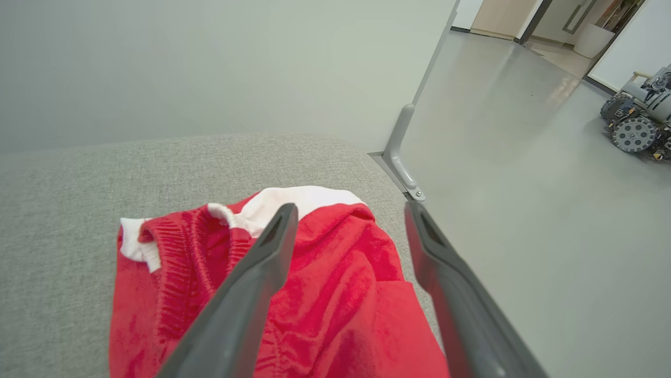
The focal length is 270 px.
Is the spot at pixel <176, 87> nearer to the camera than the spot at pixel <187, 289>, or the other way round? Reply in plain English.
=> In the comparison between the spot at pixel <187, 289> and the spot at pixel <176, 87>, the closer to the camera is the spot at pixel <187, 289>.
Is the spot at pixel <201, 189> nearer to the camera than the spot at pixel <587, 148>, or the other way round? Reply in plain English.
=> In the comparison between the spot at pixel <587, 148> and the spot at pixel <201, 189>, the closer to the camera is the spot at pixel <201, 189>.
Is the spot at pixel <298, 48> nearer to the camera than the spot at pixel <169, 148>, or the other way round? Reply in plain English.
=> In the comparison between the spot at pixel <169, 148> and the spot at pixel <298, 48>, the closer to the camera is the spot at pixel <169, 148>.
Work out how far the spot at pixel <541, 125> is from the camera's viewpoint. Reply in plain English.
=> The camera sees the spot at pixel <541, 125> at a depth of 162.0 centimeters.
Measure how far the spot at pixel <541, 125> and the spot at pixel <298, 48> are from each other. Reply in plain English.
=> The distance of the spot at pixel <541, 125> from the spot at pixel <298, 48> is about 173.1 centimeters.
